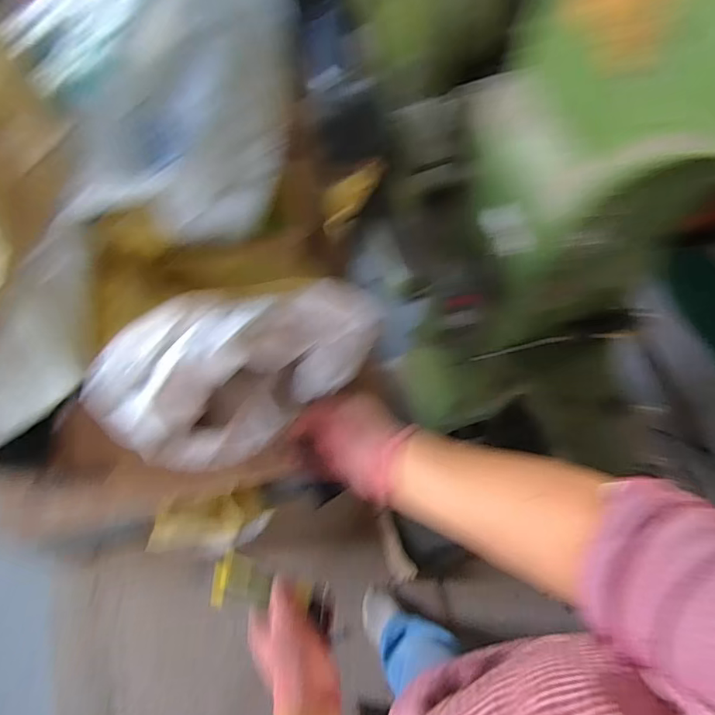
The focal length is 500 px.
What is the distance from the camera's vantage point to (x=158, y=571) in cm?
120.9

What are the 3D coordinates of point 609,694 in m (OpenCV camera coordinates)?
(0.118, 0.157, 0.231)

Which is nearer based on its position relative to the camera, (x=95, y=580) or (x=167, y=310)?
(x=167, y=310)

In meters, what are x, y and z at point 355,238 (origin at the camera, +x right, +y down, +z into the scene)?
(-0.006, -0.375, 1.561)

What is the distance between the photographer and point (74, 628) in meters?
1.186

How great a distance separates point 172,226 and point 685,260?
1.084 metres

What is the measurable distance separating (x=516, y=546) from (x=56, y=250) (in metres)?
0.487

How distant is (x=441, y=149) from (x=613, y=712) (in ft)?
1.705

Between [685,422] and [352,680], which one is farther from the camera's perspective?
[685,422]

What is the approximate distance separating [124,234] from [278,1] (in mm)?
326

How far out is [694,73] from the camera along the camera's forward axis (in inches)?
12.59

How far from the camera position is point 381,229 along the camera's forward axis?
1.568m

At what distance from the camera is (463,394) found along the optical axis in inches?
39.18

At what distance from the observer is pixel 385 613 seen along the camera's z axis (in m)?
1.243

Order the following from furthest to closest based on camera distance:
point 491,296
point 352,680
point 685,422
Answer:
point 685,422 → point 352,680 → point 491,296

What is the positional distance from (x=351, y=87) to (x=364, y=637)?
179.5cm

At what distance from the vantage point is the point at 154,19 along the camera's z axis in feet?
1.652

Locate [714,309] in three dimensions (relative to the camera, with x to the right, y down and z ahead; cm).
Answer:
(77.9, -10.6, 108.1)

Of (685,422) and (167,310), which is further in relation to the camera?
(685,422)

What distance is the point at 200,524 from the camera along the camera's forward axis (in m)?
1.190

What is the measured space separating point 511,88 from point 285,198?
29.8cm

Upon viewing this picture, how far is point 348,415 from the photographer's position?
468 millimetres

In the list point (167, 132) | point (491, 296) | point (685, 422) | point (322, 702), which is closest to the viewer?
point (322, 702)
